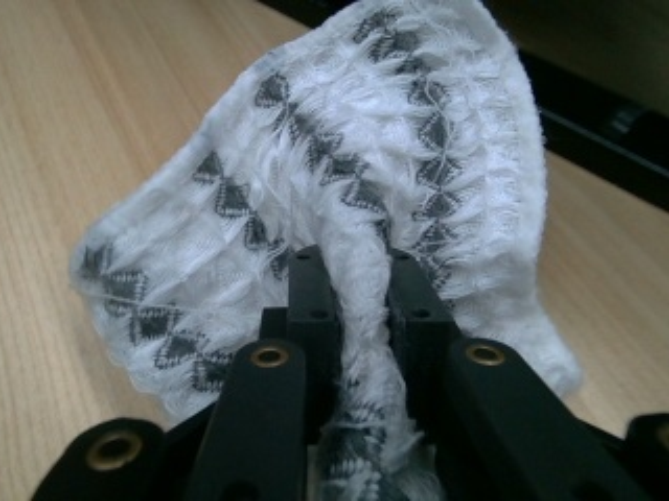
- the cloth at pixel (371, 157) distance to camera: 10.0 centimeters
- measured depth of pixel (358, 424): 7.6 centimeters
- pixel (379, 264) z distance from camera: 9.0 centimeters
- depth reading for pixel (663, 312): 13.7 centimeters
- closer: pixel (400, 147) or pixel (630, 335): Pixel (400, 147)
